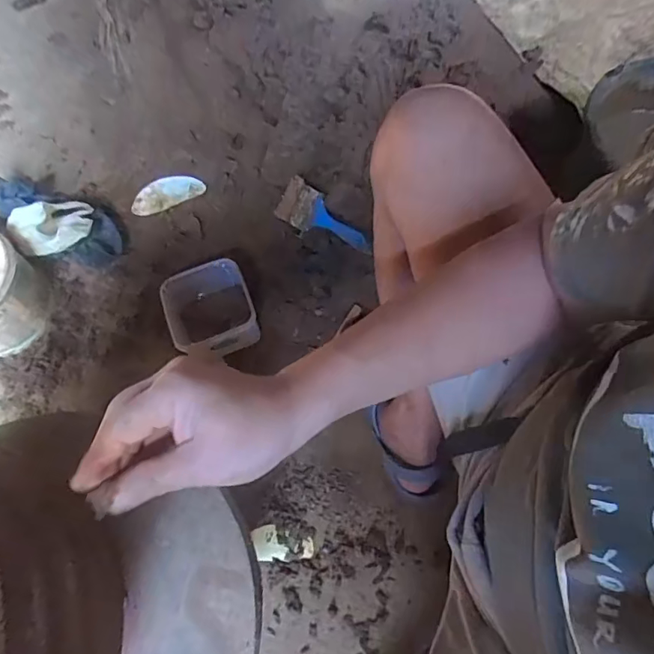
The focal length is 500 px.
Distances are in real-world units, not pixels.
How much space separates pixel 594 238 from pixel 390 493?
53.3 centimetres

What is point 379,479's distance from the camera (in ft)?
2.45

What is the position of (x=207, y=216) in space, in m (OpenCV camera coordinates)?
(-0.220, -0.202, 0.928)

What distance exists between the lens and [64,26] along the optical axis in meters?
1.11

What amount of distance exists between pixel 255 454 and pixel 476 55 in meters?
0.95

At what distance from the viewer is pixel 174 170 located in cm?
98.5

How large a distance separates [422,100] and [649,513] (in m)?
0.38

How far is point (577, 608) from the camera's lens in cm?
25.9

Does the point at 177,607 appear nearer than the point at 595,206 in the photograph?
No

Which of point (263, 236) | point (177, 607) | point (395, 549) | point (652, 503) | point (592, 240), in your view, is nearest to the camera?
point (652, 503)

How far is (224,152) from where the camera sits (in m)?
0.96

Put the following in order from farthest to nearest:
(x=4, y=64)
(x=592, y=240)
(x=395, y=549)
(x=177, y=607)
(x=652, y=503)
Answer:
(x=4, y=64)
(x=395, y=549)
(x=177, y=607)
(x=592, y=240)
(x=652, y=503)

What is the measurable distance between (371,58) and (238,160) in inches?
11.65

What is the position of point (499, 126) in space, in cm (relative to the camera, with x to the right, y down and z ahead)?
(16.3, -18.9, 47.7)

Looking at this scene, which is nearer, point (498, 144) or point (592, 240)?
point (592, 240)

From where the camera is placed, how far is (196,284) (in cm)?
82.8

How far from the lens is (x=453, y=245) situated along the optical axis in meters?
0.48

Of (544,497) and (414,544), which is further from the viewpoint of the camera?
(414,544)

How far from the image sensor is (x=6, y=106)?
41.19 inches

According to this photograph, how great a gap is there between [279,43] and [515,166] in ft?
1.96

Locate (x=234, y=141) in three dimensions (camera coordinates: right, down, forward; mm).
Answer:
(-175, -350, 957)

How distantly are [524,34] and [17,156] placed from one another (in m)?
1.05

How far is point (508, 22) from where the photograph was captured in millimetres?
1059
